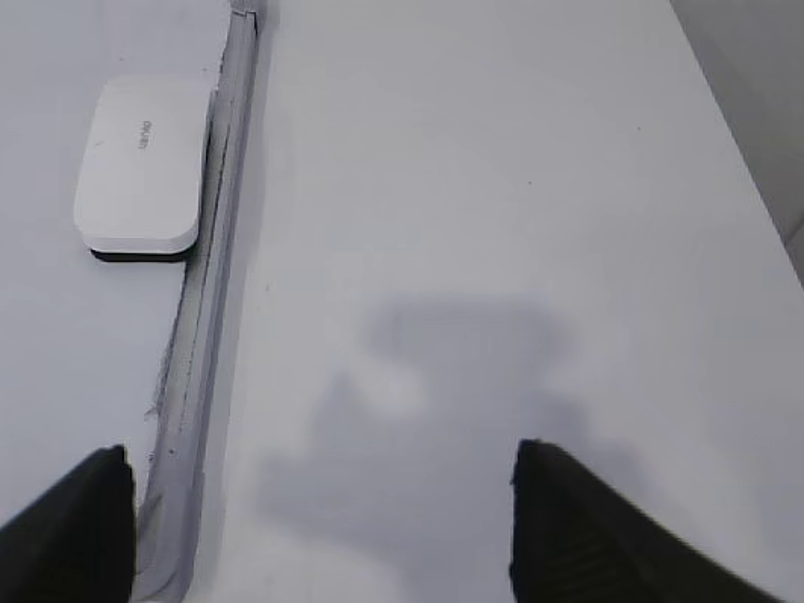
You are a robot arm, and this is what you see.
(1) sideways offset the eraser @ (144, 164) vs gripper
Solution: 87 mm left
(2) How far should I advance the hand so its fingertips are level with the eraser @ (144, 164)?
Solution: 294 mm
